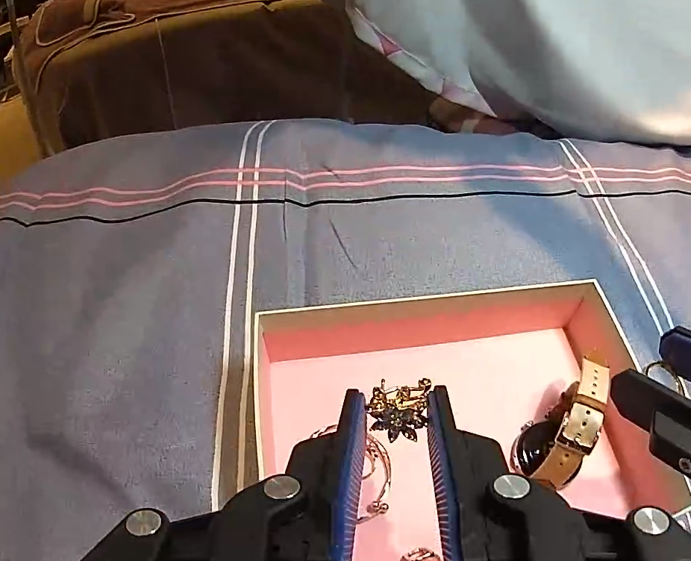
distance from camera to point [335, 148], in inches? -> 15.4
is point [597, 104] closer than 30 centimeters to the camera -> no
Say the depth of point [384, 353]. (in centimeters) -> 26.9
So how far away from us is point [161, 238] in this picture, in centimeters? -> 32.3
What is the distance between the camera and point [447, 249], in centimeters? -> 32.0
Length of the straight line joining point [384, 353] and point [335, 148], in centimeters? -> 20.4
